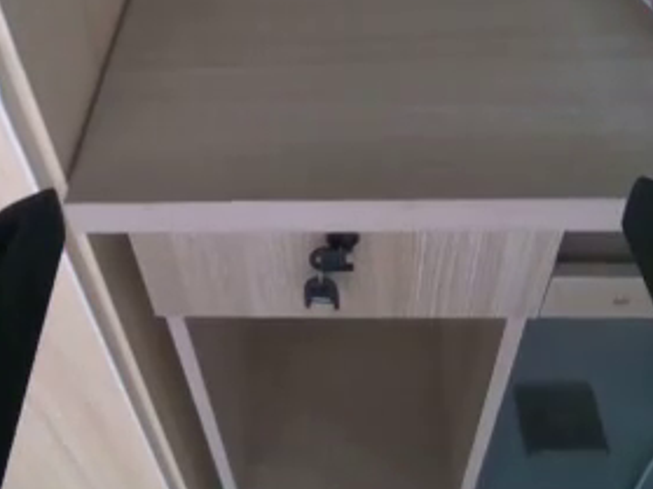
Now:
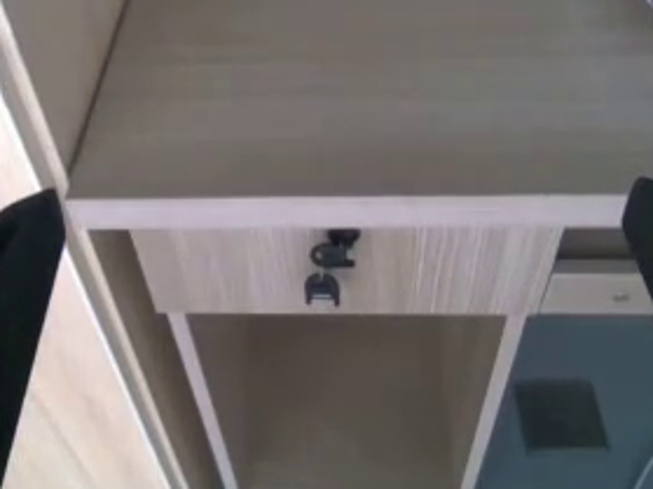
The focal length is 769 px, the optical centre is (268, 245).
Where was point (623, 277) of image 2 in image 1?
[625, 280]
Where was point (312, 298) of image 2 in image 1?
[311, 301]
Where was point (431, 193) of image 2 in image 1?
[431, 197]
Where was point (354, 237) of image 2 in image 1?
[353, 241]
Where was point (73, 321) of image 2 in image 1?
[72, 325]
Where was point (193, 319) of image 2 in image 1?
[191, 323]
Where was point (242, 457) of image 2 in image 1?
[241, 460]
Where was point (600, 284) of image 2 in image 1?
[601, 287]
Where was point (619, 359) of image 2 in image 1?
[619, 361]
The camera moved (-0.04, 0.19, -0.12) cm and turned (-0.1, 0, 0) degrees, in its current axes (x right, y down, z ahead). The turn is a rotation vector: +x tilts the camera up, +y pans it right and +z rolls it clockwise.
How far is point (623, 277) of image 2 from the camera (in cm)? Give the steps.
In image 1: (625, 280)
Lens distortion: small
Without the rotation = (625, 280) rotated by (0.1, 0, 0) degrees = (625, 279)
Parallax in x = 625 - 623 = 2 px, too small to triangulate
Depth ≈ 53.7 cm
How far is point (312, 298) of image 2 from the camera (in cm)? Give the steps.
In image 1: (311, 301)
Lens distortion: small
Without the rotation = (311, 301) rotated by (0.1, 0, 0) degrees = (311, 300)
Parallax in y = 300 - 298 = 2 px, too small to triangulate
Depth ≈ 53.7 cm
